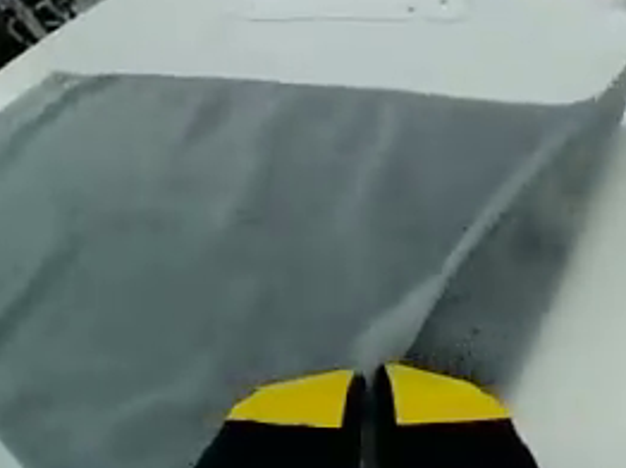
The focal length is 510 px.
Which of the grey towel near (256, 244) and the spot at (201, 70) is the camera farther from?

The more distant is the spot at (201, 70).

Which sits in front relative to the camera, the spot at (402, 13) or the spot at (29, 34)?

It looks like the spot at (402, 13) is nearer.

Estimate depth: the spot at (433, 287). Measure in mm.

It's about 235 millimetres away.

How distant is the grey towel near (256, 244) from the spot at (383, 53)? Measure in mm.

Roughly 229 millimetres.

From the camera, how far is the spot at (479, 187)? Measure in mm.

Depth: 275 millimetres.

